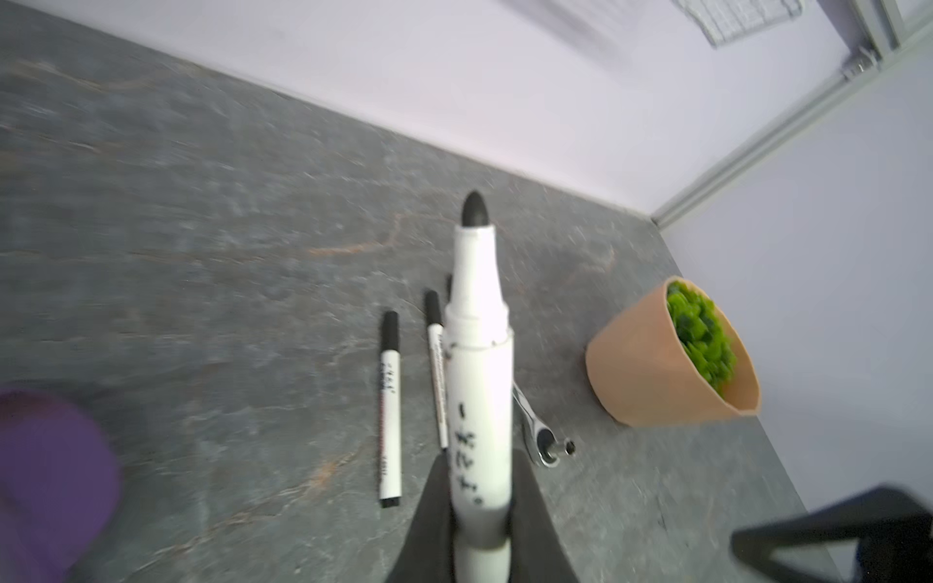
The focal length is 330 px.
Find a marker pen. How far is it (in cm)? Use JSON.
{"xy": [390, 363], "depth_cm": 26.7}
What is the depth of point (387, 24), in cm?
35.7
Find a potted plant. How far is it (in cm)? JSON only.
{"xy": [668, 363], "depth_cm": 29.8}
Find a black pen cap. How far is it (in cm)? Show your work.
Position in the image: (390, 320)
Opposite edges: (389, 311), (389, 350)
Apparent size = 350 − 311 = 39 px
Real size ≈ 3.3 cm
Distance from the camera = focal length × real size ÷ apparent size = 330 × 3.3 ÷ 39 = 27.9 cm
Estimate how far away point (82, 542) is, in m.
0.141
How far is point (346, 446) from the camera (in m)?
0.234
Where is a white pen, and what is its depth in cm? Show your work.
Position in the image: (477, 333)
Opposite edges: (446, 387), (511, 387)
Apparent size = 511 − 446 = 65 px
Real size ≈ 1.2 cm
Distance from the camera = focal length × real size ÷ apparent size = 330 × 1.2 ÷ 65 = 6.1 cm
